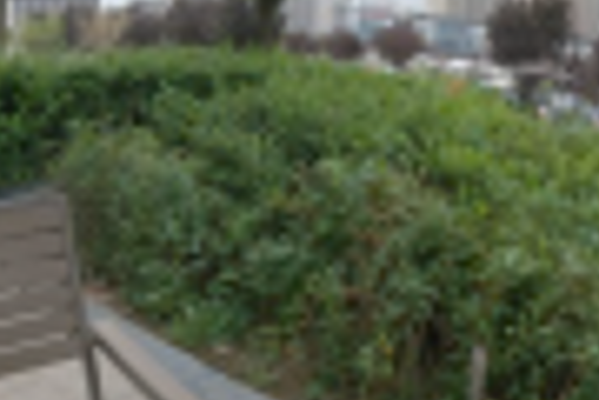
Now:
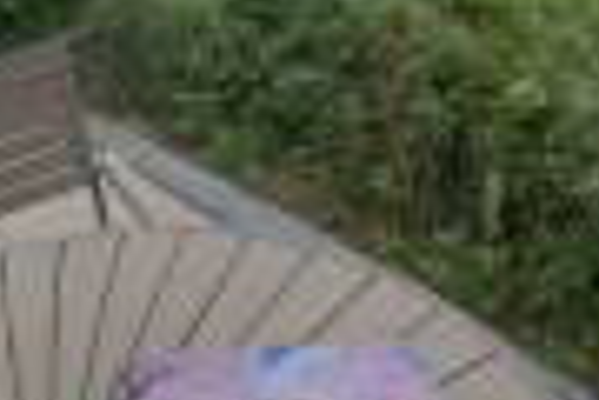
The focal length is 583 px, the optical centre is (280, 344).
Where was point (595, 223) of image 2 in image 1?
[589, 389]
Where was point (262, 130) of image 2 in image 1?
[232, 306]
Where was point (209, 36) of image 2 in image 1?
[182, 204]
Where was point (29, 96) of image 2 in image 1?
[24, 248]
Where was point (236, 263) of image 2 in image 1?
out of view
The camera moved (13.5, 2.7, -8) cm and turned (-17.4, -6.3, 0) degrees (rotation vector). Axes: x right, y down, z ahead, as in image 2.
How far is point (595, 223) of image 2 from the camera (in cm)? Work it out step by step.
Same point in image 1: (589, 389)
Lens distortion: too large to triangulate
Estimated depth ≈ 133.7 cm
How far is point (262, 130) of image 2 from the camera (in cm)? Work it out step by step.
Same point in image 1: (232, 306)
Lens distortion: too large to triangulate
Estimated depth ≈ 227.5 cm
